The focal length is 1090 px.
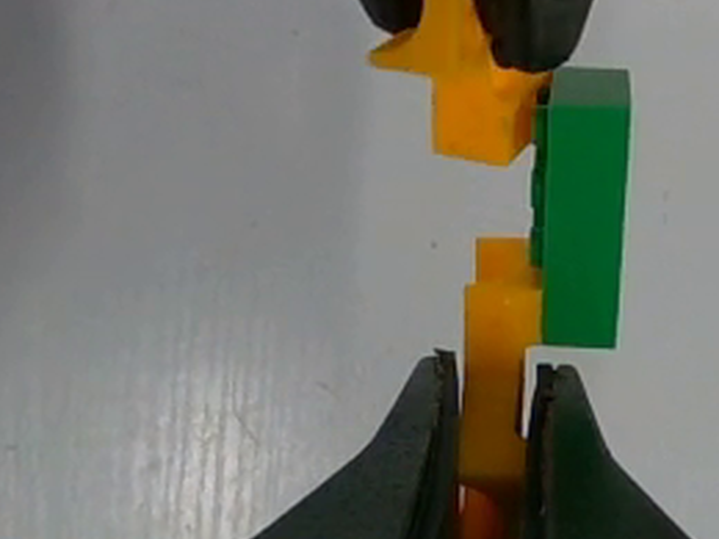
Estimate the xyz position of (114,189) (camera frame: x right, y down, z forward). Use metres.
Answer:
(-0.057, -0.019, 0.272)

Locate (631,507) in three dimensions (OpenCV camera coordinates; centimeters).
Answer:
(2.4, 2.1, 9.2)

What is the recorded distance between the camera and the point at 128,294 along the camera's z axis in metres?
0.274

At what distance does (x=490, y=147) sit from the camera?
0.121 metres

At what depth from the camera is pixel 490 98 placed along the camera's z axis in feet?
0.378

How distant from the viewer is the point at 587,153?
0.397 ft

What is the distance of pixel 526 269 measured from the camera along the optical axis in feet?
0.443

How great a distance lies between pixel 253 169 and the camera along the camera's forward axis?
0.284 meters

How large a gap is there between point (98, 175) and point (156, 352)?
0.045 metres

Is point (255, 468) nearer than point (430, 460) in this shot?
No

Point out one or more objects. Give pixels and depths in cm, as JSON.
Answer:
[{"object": "green brick", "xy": [584, 208], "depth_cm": 12.4}]

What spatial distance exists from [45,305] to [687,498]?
204 millimetres

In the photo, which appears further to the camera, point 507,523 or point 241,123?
point 241,123

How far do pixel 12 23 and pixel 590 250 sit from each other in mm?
180

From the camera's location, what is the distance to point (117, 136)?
0.271m

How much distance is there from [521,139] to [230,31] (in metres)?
0.172

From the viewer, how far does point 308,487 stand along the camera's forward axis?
292 millimetres

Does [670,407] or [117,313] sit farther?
[670,407]
